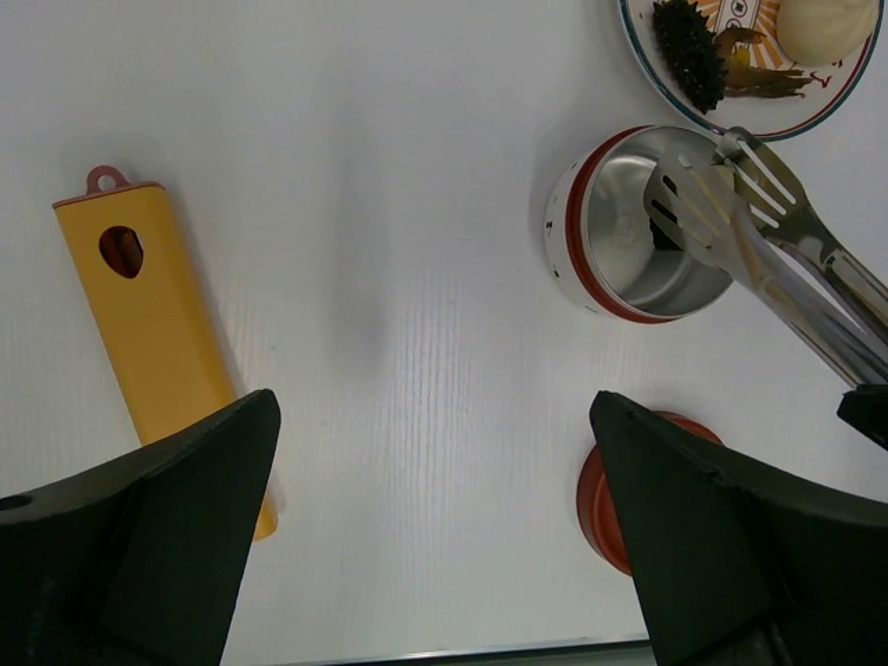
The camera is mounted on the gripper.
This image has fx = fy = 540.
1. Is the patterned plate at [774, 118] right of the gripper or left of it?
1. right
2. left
1
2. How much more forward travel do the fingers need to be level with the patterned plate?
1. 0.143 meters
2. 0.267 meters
2
